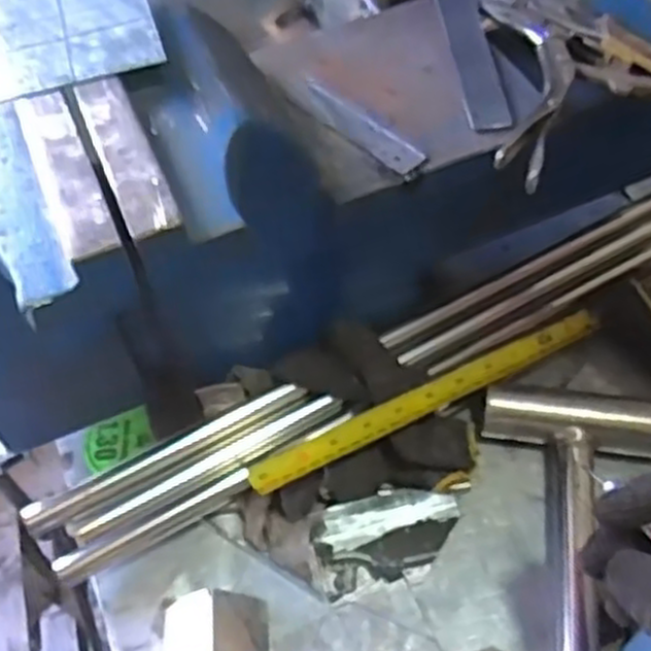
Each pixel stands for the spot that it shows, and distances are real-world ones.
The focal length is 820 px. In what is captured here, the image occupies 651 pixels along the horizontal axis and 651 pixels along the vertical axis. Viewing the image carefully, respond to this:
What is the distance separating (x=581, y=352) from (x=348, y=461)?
0.210m

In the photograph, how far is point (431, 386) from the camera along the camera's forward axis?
0.553 metres

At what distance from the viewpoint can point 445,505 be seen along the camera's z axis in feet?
1.788

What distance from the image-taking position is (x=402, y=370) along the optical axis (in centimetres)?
56.3

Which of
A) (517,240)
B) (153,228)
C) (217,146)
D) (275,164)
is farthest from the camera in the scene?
(517,240)

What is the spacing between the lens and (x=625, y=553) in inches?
15.38

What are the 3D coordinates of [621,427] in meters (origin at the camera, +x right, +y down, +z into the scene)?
(0.191, 0.066, 0.538)

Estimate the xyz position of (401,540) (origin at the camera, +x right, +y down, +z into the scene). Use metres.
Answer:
(0.049, 0.139, 0.538)

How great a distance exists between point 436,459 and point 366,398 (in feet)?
0.200

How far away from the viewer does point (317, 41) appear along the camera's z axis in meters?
0.536

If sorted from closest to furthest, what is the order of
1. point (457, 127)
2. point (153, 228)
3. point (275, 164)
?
point (153, 228) → point (275, 164) → point (457, 127)

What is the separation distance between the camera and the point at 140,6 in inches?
17.15

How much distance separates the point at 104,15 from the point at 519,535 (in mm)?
401

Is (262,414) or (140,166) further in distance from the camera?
(262,414)

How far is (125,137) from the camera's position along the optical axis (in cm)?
38.1

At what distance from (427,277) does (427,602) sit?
0.218 metres

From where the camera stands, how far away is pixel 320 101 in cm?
50.3

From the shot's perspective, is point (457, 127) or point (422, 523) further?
point (422, 523)

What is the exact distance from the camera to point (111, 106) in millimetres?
394

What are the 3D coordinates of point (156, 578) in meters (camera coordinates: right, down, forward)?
(-0.109, 0.162, 0.529)

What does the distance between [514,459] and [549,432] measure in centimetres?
3.3

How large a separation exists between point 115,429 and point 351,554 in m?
0.190

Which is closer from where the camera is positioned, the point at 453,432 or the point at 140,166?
the point at 140,166
